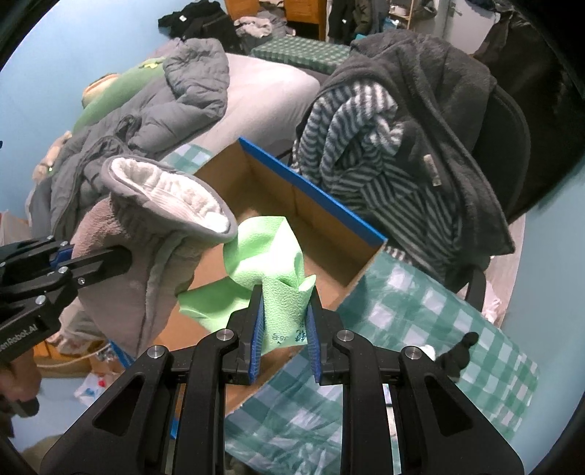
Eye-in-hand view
1. Is point (272, 394) more remote from the camera than point (156, 302)?
a. Yes
b. No
a
2. what is the distance from camera to point (214, 94) minus the distance to point (203, 178)
a. 9.6 inches
b. 19.8 inches
c. 4.7 inches
d. 41.0 inches
b
3. Point (90, 273) — depth?
a. 16.3 inches
b. 34.1 inches
c. 7.7 inches
d. 3.7 inches
d
4. Depth of point (276, 78) from the viewer?
a. 74.3 inches
b. 17.4 inches
c. 36.0 inches
d. 8.4 inches
c
